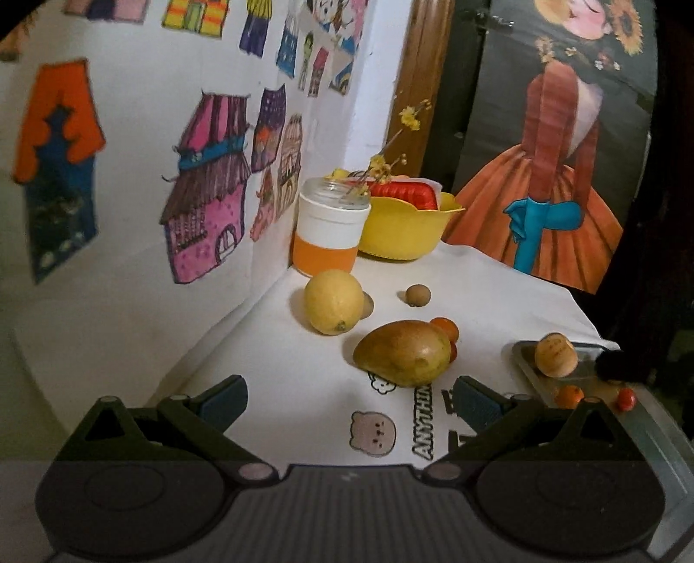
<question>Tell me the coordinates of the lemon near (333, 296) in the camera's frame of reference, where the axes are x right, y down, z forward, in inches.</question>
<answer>(-0.5, -0.2, 10.6)</answer>
